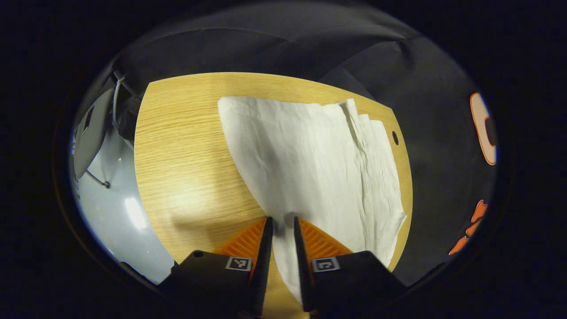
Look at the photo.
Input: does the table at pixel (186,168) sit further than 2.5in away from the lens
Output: Yes
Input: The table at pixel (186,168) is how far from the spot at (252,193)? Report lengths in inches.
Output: It comes to 3.2in.
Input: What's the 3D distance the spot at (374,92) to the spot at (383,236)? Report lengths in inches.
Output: About 24.7in apart.
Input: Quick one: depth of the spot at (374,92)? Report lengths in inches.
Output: It's about 18.2in away.
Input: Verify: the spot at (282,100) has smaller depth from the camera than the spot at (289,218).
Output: No
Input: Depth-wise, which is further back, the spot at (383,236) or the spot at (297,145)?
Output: The spot at (383,236) lies farther out.
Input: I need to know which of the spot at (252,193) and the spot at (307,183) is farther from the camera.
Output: The spot at (307,183) is further away.
